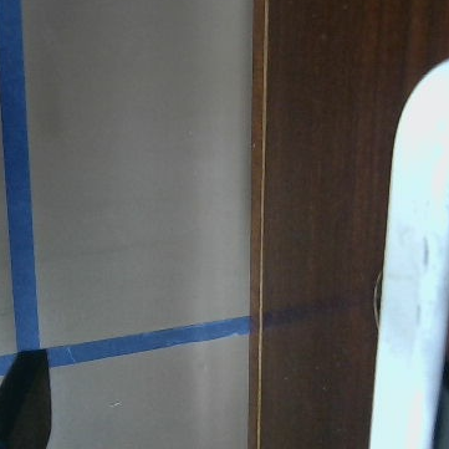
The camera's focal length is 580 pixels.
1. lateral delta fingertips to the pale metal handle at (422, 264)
Probably 0.043 m right.
